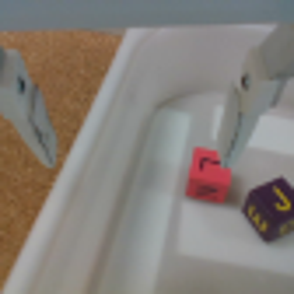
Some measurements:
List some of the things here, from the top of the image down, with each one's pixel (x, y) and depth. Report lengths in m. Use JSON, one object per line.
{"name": "red letter cube", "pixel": [208, 180], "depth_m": 0.315}
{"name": "dark purple letter cube", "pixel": [271, 208], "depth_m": 0.297}
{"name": "white plastic tray", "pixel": [120, 218], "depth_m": 0.329}

